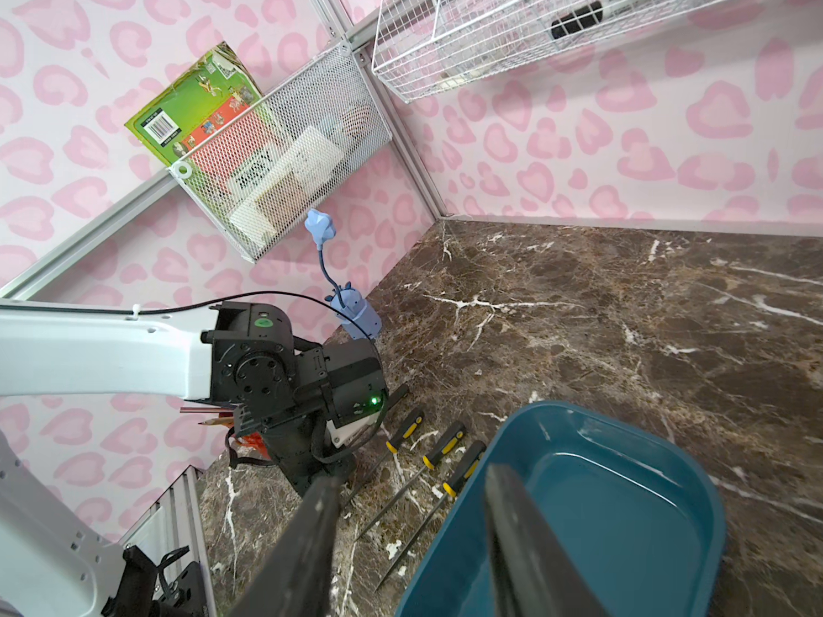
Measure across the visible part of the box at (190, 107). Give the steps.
Real span ≈ 18.8 cm
Edges: (144, 144), (244, 66)
Span in the image = √((244 - 144)² + (144 - 66)²) = 127 px
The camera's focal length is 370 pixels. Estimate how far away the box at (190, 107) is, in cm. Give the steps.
Depth = focal length · real span / span in the image = 370 · 18.8 / 127 = 54.8 cm
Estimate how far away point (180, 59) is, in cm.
60.5
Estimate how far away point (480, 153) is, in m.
0.707
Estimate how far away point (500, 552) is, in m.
0.080
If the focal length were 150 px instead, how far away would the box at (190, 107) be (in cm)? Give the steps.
Depth = focal length · real span / span in the image = 150 · 18.8 / 127 = 22.2 cm
